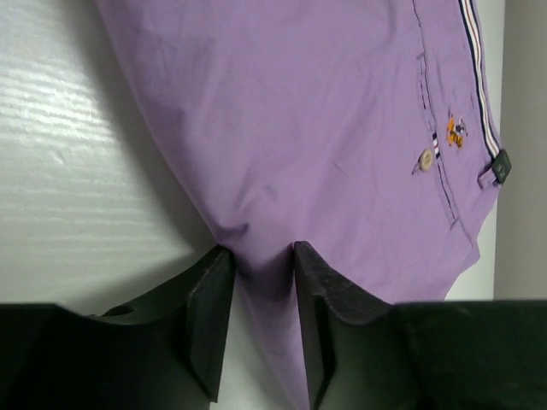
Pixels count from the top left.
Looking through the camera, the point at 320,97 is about 167 mm away.
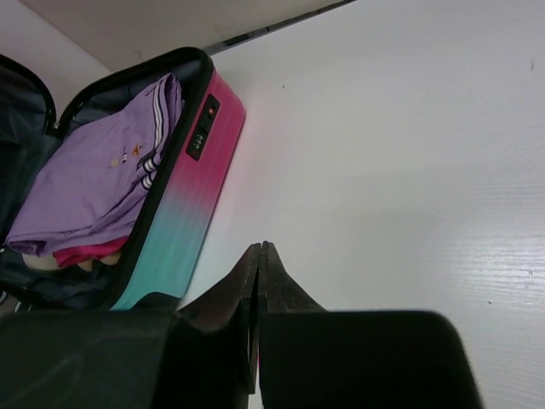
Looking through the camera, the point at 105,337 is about 32 mm away.
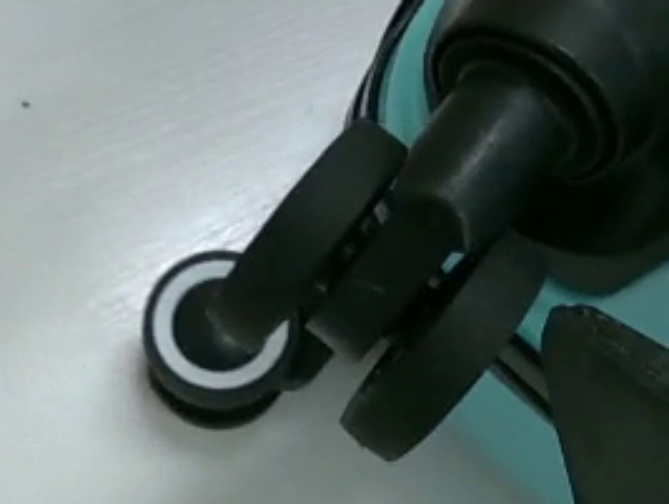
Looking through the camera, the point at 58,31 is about 396 mm away.
